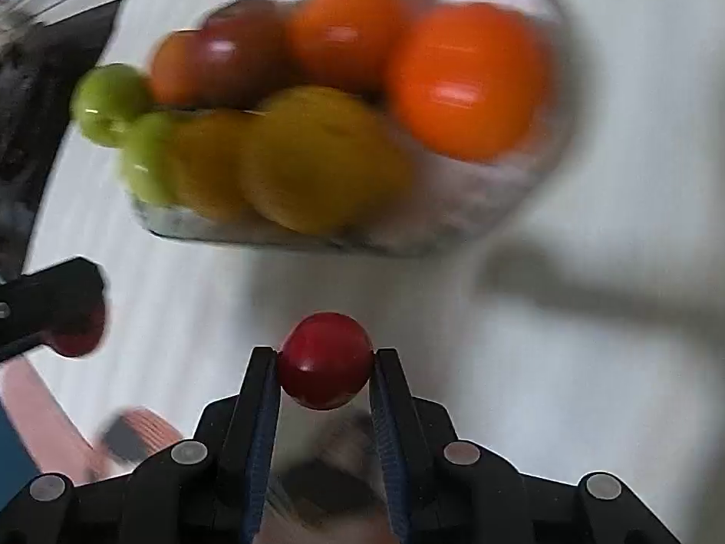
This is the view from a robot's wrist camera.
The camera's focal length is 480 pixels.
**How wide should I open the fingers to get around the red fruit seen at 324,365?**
0.021 m.

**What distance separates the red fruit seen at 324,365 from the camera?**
0.106 m.

